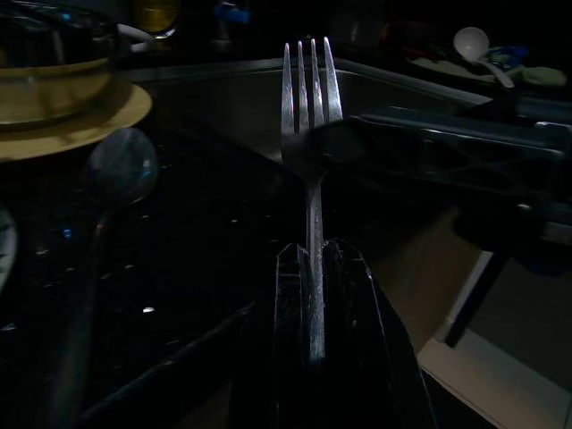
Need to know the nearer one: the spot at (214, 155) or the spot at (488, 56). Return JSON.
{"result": "spot at (214, 155)"}
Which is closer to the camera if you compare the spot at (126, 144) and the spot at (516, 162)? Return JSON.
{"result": "spot at (516, 162)"}
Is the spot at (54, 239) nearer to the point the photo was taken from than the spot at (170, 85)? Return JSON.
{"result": true}
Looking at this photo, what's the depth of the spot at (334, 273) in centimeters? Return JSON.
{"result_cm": 8.7}
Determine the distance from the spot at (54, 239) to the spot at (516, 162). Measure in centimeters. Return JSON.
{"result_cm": 19.9}
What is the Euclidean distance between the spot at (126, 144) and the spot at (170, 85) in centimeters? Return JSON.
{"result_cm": 36.3}
